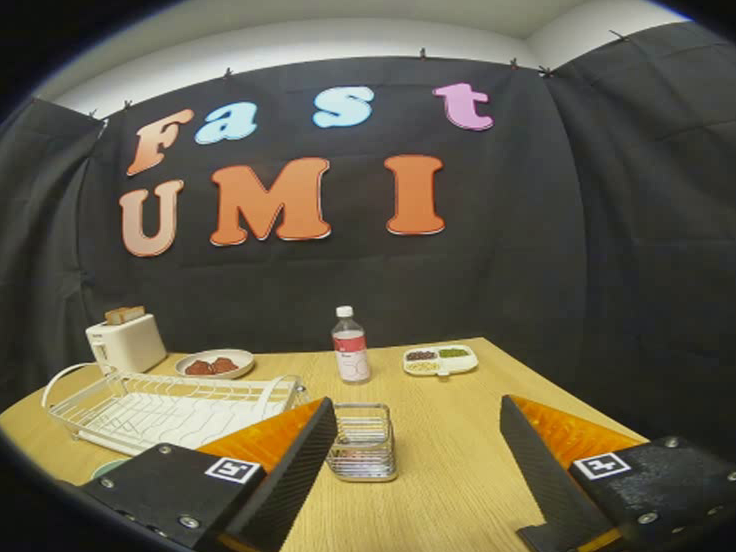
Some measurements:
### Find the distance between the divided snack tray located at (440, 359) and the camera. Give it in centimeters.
Around 65.3 centimetres.

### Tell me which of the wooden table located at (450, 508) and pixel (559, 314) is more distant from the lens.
Pixel (559, 314).

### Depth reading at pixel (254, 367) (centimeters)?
Around 69.8 centimetres.

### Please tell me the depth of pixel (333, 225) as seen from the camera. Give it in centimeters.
Around 85.5 centimetres.

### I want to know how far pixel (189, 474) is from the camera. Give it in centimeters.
Around 6.5 centimetres.

